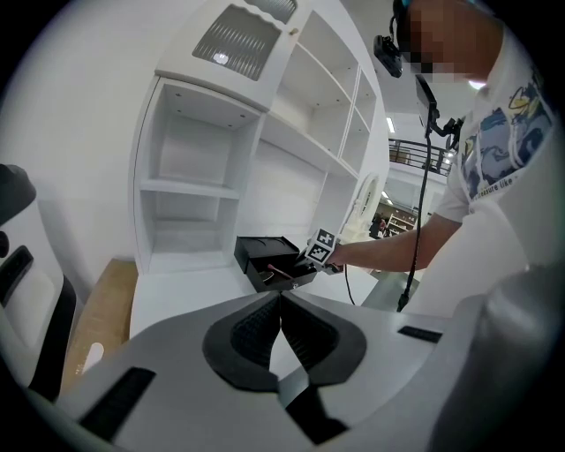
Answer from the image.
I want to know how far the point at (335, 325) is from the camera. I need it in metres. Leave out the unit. 0.057
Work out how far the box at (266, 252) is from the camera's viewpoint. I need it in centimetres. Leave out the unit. 49.2
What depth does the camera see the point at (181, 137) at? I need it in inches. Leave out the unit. 14.2
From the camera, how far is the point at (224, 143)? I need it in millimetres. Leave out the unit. 461
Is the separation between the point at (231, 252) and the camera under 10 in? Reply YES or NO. NO
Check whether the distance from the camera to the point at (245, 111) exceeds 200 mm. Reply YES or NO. YES
